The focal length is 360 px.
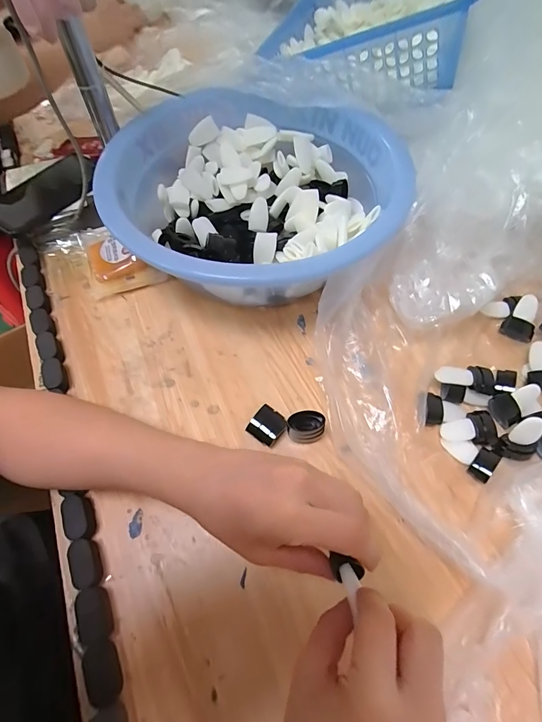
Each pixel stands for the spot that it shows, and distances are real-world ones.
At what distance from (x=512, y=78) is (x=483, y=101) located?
0.036m

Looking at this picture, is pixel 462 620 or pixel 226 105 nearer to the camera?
pixel 462 620

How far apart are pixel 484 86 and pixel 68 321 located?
0.574 metres

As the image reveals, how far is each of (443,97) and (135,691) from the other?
0.681 m

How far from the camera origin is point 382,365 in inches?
15.20

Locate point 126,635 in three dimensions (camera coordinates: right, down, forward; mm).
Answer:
(-112, 213, 278)

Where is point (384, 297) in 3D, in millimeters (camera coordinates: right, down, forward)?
(126, -70, 399)

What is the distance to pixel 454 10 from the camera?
39.5 cm

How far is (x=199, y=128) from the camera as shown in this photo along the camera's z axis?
1.644 ft

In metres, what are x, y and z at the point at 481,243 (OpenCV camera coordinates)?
(0.219, -0.122, 0.373)

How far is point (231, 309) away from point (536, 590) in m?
0.376

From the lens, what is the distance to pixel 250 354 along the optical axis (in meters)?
0.408

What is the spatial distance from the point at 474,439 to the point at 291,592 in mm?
217

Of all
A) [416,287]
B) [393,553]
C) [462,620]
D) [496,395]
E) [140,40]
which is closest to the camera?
[462,620]

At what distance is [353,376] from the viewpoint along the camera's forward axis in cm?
36.9

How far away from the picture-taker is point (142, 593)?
291 millimetres

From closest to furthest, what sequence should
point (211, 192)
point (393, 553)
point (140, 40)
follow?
point (393, 553) < point (211, 192) < point (140, 40)

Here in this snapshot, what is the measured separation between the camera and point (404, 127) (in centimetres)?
47.8

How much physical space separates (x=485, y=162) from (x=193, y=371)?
0.429 meters

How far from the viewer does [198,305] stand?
1.466ft

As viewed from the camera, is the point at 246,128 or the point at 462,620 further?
the point at 246,128

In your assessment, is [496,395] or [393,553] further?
[496,395]

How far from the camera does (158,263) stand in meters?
0.331
